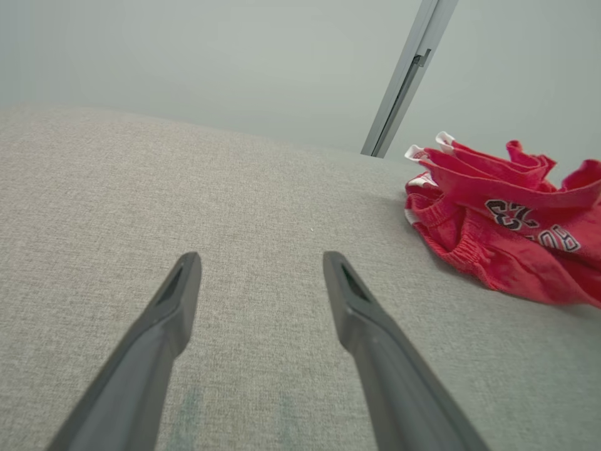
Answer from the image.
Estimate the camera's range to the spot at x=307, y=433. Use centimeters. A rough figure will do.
15 centimeters
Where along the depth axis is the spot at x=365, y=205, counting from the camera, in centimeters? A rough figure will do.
32 centimeters
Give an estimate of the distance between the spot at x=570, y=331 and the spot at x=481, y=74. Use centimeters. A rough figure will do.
66 centimeters
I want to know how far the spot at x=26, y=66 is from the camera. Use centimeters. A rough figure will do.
60 centimeters
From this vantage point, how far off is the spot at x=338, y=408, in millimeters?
160 millimeters
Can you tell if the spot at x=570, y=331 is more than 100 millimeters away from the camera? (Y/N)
Y
